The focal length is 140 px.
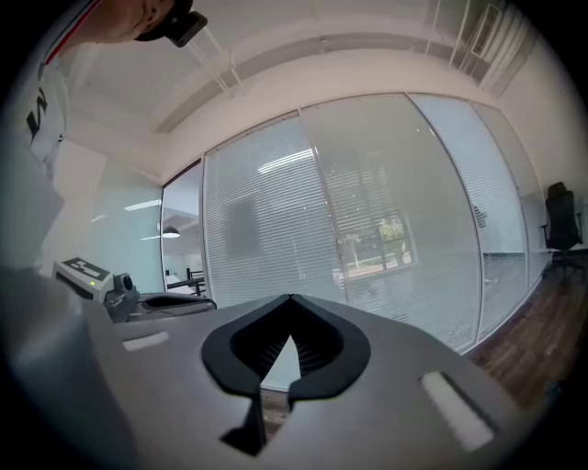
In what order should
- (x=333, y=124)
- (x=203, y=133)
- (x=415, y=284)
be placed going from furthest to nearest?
1. (x=203, y=133)
2. (x=333, y=124)
3. (x=415, y=284)

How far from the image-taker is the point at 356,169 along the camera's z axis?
0.708 metres

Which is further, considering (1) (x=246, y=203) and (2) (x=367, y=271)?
(1) (x=246, y=203)

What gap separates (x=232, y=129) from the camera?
99.7 cm

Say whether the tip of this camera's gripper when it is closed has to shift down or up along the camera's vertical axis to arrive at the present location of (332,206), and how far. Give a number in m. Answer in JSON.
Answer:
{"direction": "up", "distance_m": 0.196}

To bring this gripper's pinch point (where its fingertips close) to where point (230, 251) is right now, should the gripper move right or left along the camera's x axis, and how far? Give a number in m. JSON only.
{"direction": "left", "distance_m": 0.428}

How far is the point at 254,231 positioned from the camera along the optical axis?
2.770ft

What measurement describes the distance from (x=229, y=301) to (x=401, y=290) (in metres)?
1.051

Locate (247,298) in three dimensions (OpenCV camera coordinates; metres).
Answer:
(-0.302, 0.425, 0.810)

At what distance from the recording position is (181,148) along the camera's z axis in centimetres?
121.6

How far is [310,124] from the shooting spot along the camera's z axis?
811 mm

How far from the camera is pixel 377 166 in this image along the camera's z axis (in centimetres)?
67.7

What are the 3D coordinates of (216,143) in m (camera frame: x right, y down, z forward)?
(-0.708, -0.801, 1.028)

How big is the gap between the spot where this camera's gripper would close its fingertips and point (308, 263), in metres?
0.652

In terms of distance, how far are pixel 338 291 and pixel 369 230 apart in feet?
1.175

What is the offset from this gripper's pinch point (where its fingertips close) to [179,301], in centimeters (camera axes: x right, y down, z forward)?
(-15.4, 4.4, 4.2)

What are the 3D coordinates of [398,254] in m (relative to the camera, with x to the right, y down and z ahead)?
(0.532, 0.116, 0.614)

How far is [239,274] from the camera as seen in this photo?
84.3 cm

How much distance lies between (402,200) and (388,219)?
0.142 m

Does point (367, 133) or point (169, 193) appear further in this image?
point (169, 193)

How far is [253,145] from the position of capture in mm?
927

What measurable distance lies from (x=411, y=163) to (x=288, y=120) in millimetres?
883

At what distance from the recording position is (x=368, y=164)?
69.0cm

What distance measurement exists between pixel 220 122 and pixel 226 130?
0.716 ft

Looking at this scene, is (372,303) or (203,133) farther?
(203,133)

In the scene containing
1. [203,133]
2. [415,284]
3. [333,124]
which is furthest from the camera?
[203,133]

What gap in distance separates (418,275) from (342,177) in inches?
26.75
